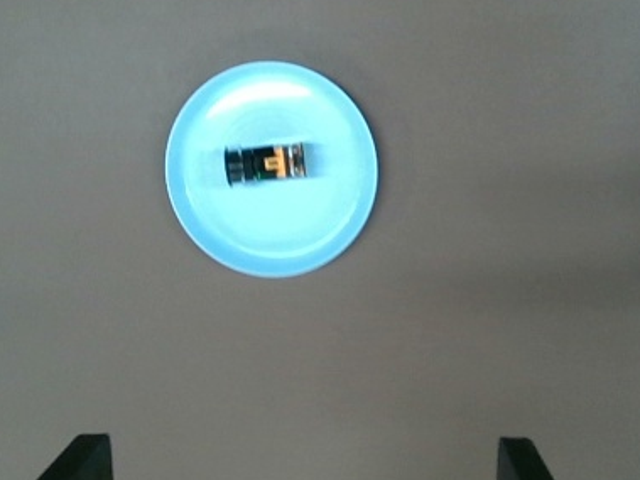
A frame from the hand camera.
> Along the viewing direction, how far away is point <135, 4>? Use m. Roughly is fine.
0.57 m
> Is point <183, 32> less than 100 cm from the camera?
yes
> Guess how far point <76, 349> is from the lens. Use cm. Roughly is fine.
64 cm
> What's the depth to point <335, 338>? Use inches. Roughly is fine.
24 in
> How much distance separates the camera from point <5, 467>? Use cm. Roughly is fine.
68 cm
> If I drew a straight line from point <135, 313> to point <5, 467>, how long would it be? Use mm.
221 mm
